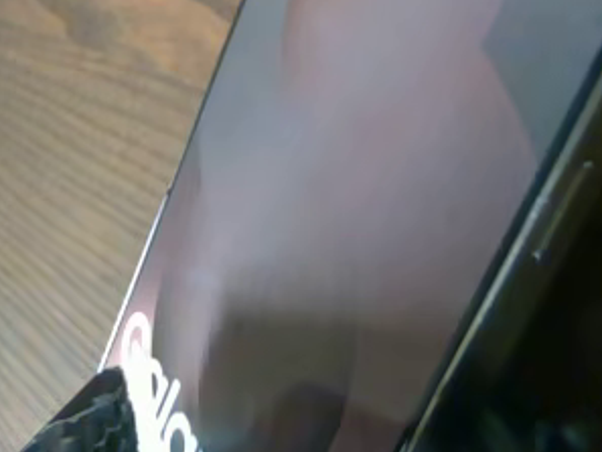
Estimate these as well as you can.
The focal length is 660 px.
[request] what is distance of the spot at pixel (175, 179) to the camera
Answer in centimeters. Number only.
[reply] 13.0
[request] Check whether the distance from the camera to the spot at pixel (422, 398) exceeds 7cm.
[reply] Yes.
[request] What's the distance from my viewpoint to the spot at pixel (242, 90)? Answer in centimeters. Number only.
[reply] 11.4
